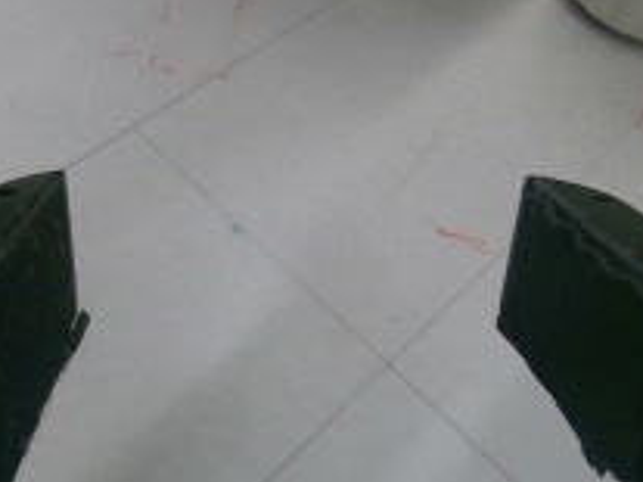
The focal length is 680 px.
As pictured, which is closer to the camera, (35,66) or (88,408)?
(88,408)

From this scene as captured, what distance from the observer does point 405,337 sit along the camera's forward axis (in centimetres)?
16.3

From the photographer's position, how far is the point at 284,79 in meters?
0.202

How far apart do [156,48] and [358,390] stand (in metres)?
0.118

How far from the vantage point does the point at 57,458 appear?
0.133m

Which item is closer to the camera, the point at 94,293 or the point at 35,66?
the point at 94,293

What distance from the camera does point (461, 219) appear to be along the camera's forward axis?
0.184 m

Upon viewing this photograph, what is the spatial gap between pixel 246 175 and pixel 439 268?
5.6 cm

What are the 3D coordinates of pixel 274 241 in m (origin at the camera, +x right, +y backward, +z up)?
(-0.012, -0.171, 0.000)

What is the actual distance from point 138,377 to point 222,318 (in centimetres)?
2.4

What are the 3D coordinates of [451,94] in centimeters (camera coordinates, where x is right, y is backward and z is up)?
(3.8, -20.8, 4.3)

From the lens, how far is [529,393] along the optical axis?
0.520ft

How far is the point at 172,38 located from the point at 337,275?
0.302 feet

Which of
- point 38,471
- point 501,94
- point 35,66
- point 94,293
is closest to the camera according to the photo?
point 38,471

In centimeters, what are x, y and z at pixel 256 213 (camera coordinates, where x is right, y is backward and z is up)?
(-1.7, -17.5, 0.7)

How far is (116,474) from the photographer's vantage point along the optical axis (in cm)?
13.4

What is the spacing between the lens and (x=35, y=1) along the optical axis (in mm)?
205

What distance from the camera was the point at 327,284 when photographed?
16.7 centimetres

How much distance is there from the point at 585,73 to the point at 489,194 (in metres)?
0.062

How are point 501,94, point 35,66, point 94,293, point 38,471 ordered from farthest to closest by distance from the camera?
1. point 501,94
2. point 35,66
3. point 94,293
4. point 38,471

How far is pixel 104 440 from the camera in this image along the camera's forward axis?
5.40 inches

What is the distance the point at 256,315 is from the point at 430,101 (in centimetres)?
8.8

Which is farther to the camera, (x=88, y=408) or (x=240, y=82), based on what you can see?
(x=240, y=82)
